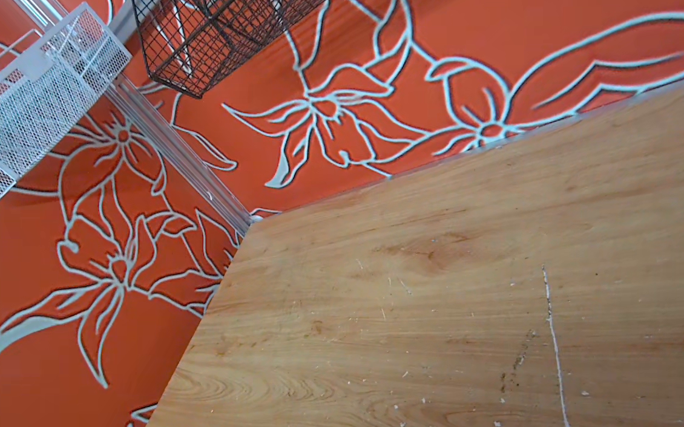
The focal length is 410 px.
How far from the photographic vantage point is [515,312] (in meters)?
0.381

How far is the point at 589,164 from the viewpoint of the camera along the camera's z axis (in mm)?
455

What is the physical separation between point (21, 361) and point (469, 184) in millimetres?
645

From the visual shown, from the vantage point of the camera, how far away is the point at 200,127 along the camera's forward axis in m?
0.733

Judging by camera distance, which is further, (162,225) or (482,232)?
(162,225)

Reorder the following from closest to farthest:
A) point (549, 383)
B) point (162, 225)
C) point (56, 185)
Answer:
point (549, 383) < point (56, 185) < point (162, 225)

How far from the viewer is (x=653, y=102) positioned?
465 millimetres

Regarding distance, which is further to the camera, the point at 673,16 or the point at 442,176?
the point at 442,176

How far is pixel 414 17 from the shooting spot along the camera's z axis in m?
0.519

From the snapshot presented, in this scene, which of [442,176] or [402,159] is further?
[402,159]

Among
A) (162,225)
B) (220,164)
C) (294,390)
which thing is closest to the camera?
(294,390)

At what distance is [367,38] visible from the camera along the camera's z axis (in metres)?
0.548

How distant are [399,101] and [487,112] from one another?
0.366 feet

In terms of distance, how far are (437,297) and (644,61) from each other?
0.308 meters

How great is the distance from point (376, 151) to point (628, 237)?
35.3 cm

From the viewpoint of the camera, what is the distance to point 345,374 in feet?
1.420

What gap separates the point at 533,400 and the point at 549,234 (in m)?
0.158

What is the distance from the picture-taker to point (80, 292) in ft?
1.902

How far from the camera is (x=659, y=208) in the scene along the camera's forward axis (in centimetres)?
38.3

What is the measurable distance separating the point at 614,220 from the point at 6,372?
0.727 metres

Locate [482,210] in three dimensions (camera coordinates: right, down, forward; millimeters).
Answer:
(152, 0, 492)

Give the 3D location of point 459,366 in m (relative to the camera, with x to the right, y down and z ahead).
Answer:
(0.101, 0.130, 0.373)

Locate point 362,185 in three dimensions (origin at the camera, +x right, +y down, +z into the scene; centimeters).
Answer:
(2.7, -4.0, 71.4)
